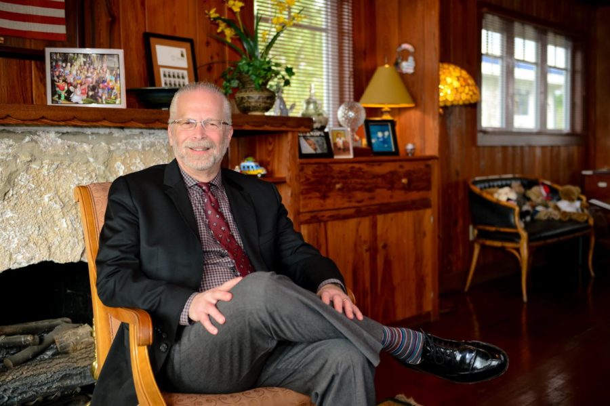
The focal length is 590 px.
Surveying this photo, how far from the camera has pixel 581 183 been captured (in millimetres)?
6426

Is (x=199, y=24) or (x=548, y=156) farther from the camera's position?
(x=548, y=156)

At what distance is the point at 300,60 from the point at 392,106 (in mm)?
690

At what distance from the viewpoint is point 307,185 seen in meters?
3.04

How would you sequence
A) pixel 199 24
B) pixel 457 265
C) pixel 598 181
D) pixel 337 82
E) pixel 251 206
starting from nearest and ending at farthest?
pixel 251 206 < pixel 199 24 < pixel 337 82 < pixel 457 265 < pixel 598 181

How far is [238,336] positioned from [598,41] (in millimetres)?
6405

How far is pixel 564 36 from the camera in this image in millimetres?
6172

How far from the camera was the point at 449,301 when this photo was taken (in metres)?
4.29

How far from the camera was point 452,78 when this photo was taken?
417 cm

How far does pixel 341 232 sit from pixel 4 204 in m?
1.71

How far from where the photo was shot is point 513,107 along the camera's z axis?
18.1ft

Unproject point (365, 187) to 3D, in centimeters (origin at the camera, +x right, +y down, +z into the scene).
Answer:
(34, -9, 337)

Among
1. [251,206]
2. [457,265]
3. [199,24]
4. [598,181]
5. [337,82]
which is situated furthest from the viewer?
[598,181]

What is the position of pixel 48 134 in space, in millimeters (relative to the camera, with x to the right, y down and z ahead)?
(-985, -263, 2275)

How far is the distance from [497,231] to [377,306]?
5.08 ft

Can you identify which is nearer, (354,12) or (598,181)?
(354,12)

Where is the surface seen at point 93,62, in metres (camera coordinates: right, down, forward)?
(-0.85, -0.56, 2.38)

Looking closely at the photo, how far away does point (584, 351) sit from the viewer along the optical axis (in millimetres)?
3229

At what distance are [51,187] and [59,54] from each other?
533 mm

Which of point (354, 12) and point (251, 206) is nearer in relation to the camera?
point (251, 206)

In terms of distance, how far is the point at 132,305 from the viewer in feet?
5.30

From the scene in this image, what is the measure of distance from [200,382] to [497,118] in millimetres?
4429

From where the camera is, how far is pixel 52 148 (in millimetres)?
2283
